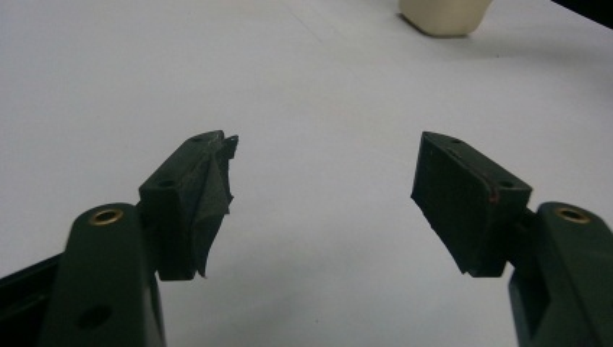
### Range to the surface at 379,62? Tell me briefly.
I'd say 11.8 inches.

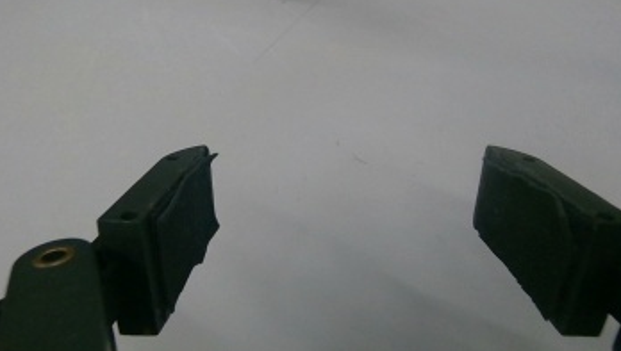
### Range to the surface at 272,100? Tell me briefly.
I'd say 7.8 inches.

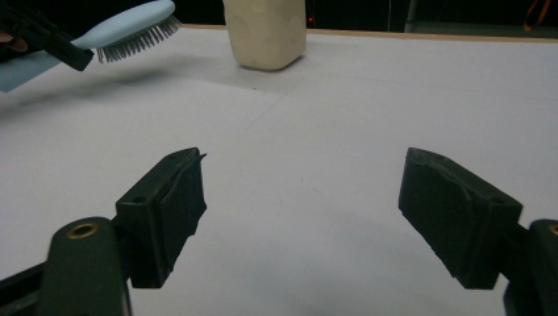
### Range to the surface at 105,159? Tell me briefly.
I'd say 9.6 inches.

